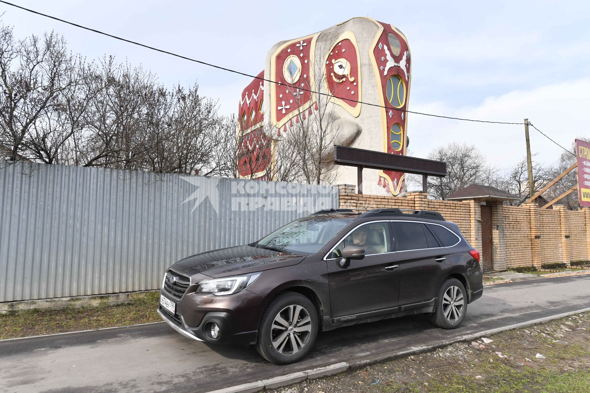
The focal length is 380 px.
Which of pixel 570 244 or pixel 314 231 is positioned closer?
pixel 314 231

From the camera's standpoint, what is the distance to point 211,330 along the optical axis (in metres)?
3.95

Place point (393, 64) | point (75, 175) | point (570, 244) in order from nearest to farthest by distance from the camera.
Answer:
point (75, 175), point (570, 244), point (393, 64)

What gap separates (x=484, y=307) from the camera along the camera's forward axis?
7.50 meters

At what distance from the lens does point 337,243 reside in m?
4.75

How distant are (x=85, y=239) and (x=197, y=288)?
12.6ft

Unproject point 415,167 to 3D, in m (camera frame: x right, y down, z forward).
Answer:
(3.75, -0.91, 11.86)

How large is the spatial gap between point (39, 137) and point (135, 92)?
7.91 feet

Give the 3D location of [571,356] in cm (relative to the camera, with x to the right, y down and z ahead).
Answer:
(357, 206, 494)

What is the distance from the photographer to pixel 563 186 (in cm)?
4384

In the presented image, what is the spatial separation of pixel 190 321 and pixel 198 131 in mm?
6365

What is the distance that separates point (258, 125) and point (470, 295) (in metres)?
11.6

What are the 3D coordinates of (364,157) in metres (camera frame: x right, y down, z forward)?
(1.95, -1.08, 10.66)

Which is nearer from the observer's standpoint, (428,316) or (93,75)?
(428,316)

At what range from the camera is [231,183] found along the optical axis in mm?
8430

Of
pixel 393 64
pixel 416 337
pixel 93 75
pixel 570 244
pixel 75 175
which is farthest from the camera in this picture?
pixel 393 64

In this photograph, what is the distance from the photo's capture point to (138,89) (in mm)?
8953

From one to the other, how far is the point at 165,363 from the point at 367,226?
2.95 metres

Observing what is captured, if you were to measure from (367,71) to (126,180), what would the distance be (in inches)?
822

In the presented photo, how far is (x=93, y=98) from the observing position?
833cm

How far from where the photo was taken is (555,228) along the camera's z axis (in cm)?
1673

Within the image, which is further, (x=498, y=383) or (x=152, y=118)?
(x=152, y=118)

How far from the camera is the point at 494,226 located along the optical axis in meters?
14.1
